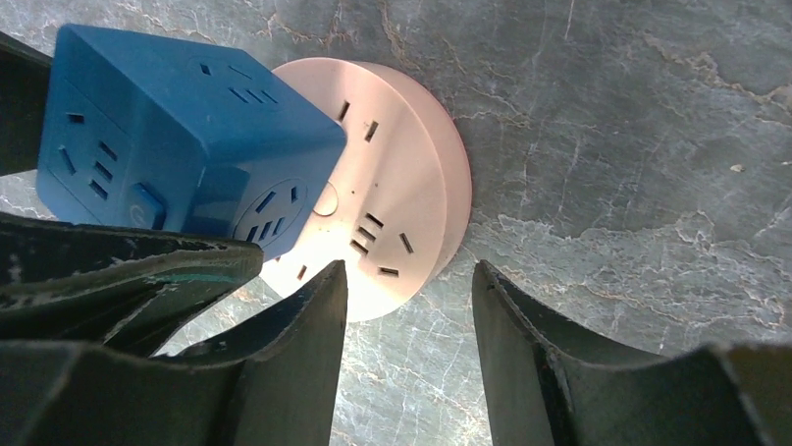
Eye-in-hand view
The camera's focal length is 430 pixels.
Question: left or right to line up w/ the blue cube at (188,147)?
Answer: Should be left.

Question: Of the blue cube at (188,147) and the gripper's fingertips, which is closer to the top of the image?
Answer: The blue cube at (188,147) is closer to the top edge than the gripper's fingertips.

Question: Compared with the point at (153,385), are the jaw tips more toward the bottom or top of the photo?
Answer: The jaw tips are nearer the top of the photo than the point at (153,385).

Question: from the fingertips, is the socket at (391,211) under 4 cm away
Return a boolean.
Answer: True

